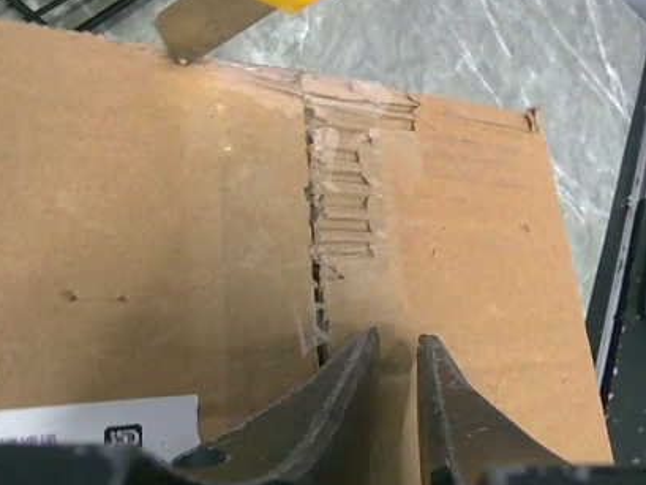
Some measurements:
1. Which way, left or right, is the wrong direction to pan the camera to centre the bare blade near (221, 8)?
Right.
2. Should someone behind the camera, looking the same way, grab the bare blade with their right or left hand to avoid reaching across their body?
Left.
